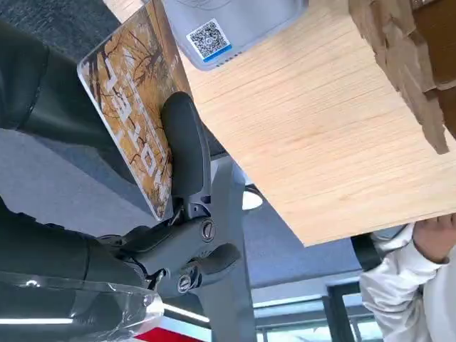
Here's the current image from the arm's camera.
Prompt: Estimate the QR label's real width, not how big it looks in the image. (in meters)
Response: 0.021 m

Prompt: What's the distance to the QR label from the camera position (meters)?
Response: 0.208 m

